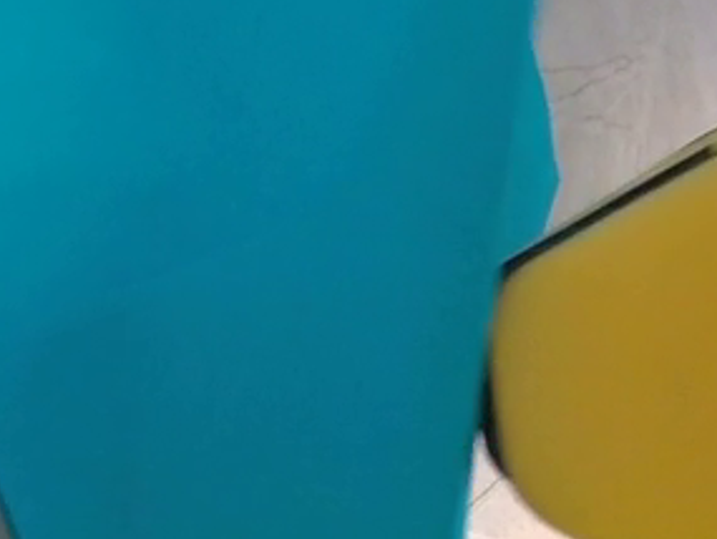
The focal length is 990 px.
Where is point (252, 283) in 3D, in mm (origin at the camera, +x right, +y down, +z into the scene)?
(-12, 2, 113)

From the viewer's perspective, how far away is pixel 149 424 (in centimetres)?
10.3

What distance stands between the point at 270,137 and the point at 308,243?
0.52 inches

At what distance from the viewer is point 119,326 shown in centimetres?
10.3

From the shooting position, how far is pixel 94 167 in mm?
104

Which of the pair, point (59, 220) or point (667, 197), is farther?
point (59, 220)

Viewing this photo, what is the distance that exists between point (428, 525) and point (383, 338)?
0.023m

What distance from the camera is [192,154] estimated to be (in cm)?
11.2

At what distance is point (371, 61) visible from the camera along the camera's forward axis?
0.127 m

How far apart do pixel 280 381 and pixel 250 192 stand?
0.022 metres

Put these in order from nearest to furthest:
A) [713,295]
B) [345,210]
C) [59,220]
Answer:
[713,295], [59,220], [345,210]

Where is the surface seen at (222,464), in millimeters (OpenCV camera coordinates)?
(-15, 21, 107)

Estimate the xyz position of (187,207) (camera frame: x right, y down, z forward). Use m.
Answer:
(-0.019, -0.007, 0.110)

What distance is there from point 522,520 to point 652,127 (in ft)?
0.249

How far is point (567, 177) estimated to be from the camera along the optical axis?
0.524 feet

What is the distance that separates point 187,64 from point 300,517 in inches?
2.05

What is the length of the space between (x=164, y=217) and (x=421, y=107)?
0.038 m

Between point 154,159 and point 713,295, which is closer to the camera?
point 713,295

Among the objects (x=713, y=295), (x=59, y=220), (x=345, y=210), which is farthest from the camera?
(x=345, y=210)

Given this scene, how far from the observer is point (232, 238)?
0.113 metres

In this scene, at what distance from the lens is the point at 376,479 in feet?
0.371

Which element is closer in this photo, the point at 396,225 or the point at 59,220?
the point at 59,220

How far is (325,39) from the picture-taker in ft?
0.409
